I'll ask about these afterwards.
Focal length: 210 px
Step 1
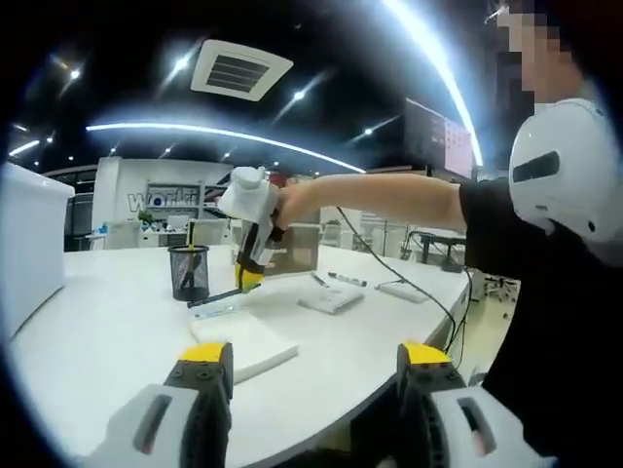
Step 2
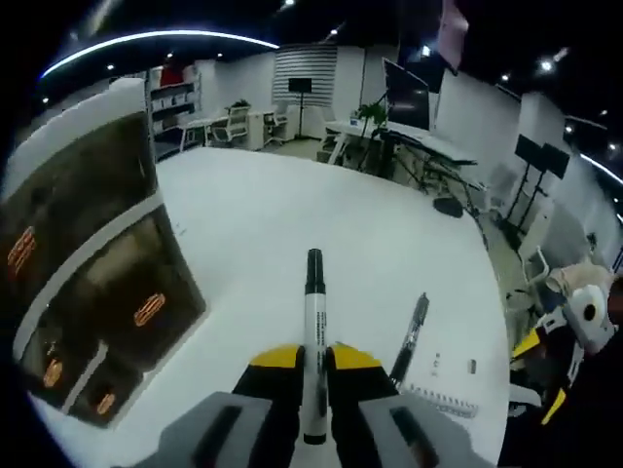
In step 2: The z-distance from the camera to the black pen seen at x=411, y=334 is 0.6 ft.
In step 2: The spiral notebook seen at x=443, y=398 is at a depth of 0.4 ft.
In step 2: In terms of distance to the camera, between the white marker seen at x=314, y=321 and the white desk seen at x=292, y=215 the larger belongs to the white desk.
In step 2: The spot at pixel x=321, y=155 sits 7.6 ft from the camera.
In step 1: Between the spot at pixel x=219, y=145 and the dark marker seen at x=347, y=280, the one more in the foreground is the dark marker seen at x=347, y=280.
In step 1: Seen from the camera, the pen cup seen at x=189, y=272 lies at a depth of 1.1 ft.
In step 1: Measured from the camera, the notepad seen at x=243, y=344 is 0.7 ft away.
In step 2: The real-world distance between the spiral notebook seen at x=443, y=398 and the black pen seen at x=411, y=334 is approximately 0.3 ft.
